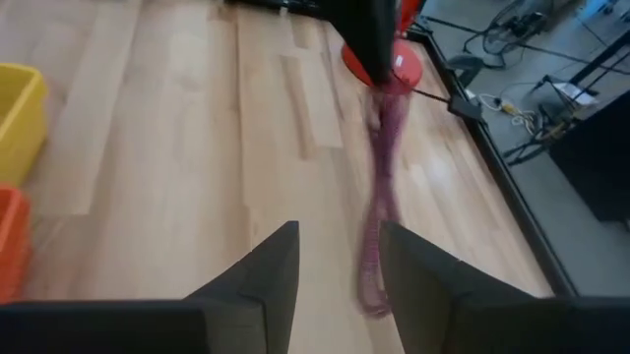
- left-right and up-down from the tool axis to the yellow bin near (23,87): left: 25.5 centimeters; up: 3.5 centimeters
- gripper tip distance to the orange basket near (14,203): 22.6 centimeters
